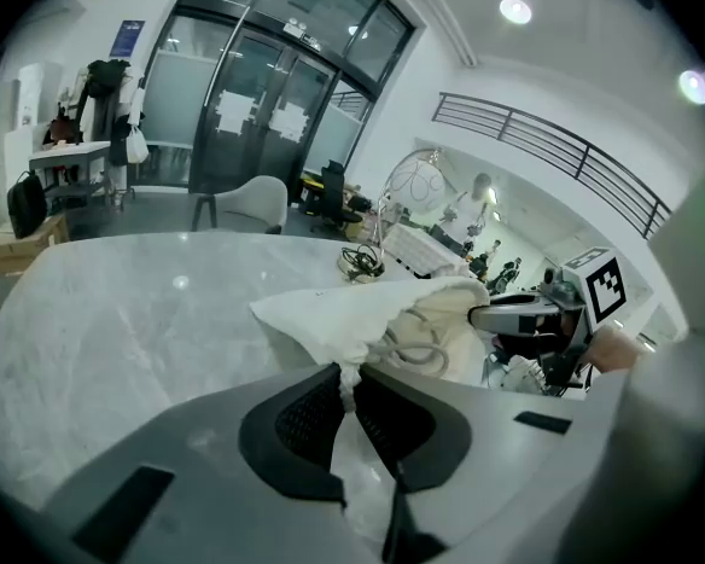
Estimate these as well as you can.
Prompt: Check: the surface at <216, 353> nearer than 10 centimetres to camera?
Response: no

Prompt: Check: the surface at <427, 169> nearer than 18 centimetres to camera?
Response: no

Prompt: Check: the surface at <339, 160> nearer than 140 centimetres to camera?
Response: no

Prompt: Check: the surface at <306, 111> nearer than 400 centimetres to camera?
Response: yes

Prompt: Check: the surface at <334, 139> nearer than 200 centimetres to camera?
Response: no

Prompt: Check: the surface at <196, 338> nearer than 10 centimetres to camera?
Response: no

